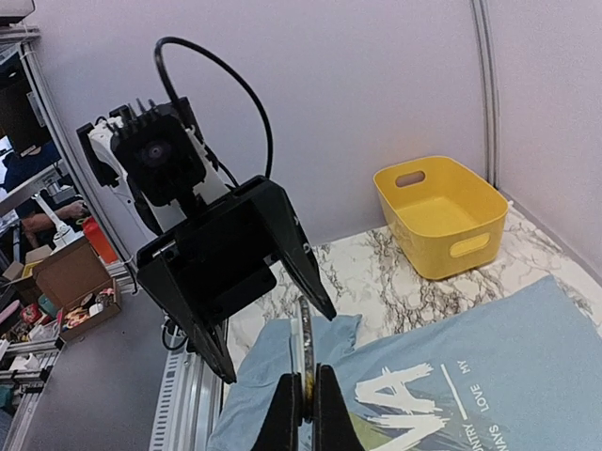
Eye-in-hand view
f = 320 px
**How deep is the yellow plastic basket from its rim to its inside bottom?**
110 millimeters

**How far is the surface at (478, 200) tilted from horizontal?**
86°

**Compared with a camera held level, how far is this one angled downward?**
31°

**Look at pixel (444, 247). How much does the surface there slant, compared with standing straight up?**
10°

